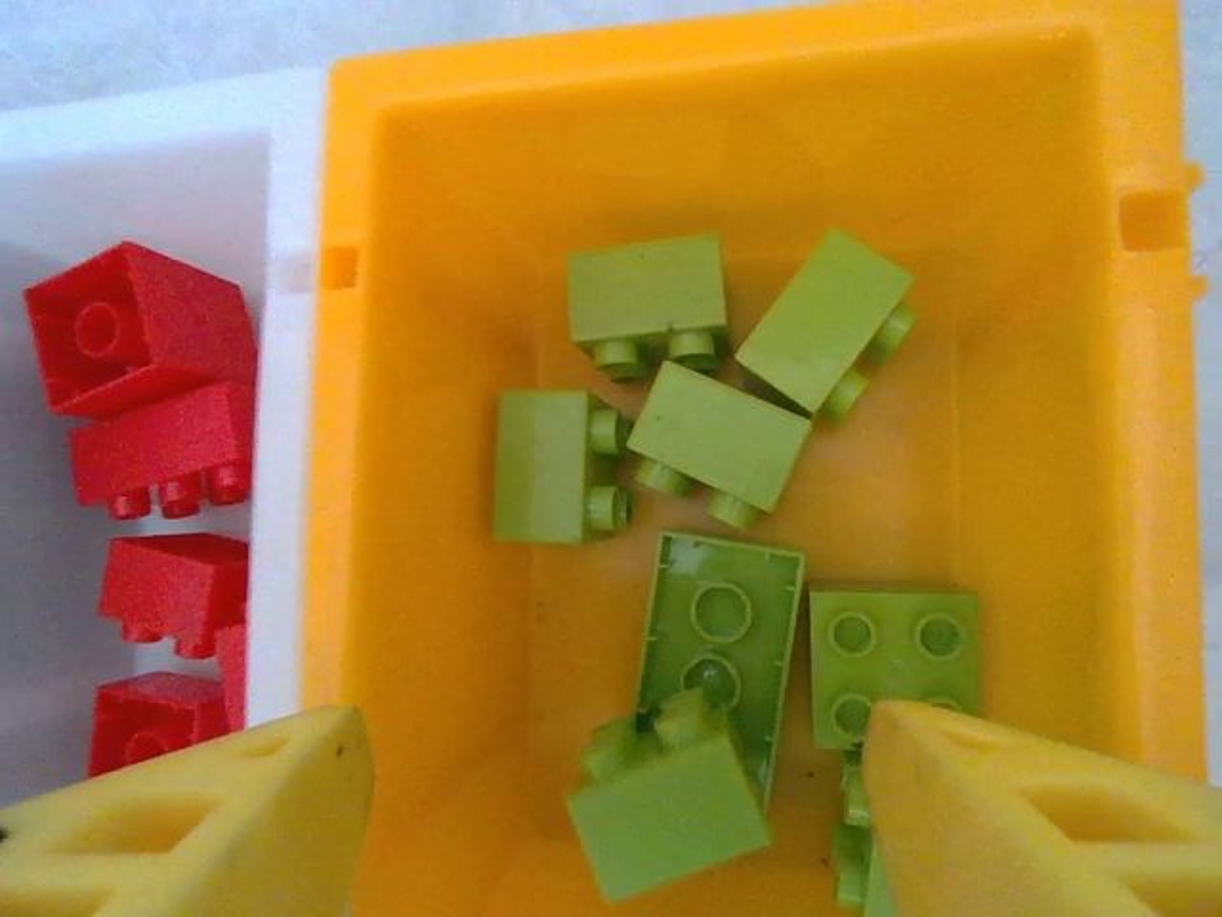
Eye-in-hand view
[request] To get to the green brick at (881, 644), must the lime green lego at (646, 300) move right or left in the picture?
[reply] right
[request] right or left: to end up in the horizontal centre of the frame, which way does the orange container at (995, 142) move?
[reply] left
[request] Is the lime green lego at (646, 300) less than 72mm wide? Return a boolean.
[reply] true
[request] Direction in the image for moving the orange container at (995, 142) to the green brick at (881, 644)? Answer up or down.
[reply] down
